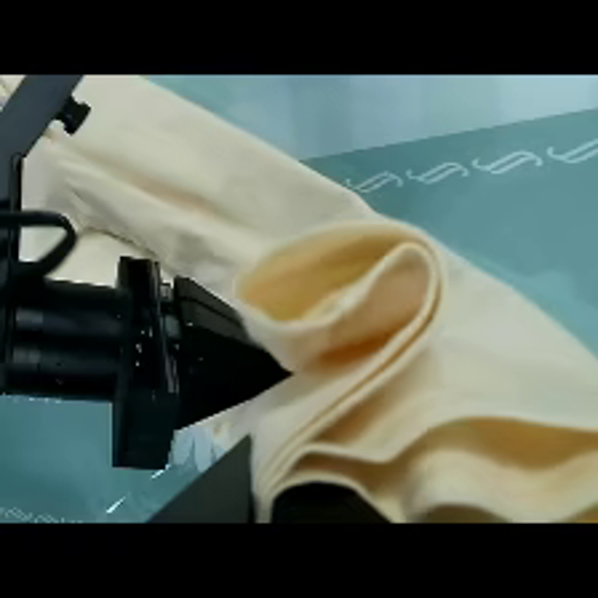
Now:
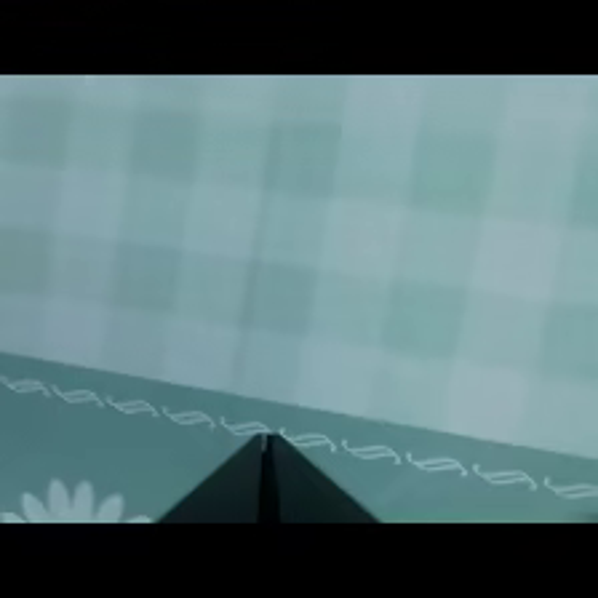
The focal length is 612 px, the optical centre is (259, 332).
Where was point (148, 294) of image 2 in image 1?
[210, 93]
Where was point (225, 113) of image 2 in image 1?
out of view
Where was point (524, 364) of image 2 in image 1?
out of view
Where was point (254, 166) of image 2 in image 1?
out of view
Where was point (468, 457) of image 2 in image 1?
[547, 141]
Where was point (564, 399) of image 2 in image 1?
out of view
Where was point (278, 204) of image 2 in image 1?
out of view
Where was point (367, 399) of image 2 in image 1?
[426, 117]
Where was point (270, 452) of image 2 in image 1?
on the gripper
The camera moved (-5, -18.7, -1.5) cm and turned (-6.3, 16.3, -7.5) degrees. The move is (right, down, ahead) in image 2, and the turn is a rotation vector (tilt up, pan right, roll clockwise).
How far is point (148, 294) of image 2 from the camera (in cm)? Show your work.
Same point in image 1: (210, 93)
Lens distortion: small
With the camera's turn undone = (210, 93) rotated by (6.3, -16.3, 7.5) degrees = (59, -23)
Shift in y = -23 - 294 = -317 px
Pixels from centre = -23 - 332 = -355 px
Depth = (focal length * move down - pixels from centre * move ahead) / shift = (612 * (-18.7) - (-355) * (-1.5)) / (-317) = (-11444.4 - 532.5) / (-317) = -11976.9 / (-317) = 37.8 cm
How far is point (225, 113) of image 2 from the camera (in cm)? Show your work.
Same point in image 1: out of view, so can't triangulate
Depth ~ 36.1 cm
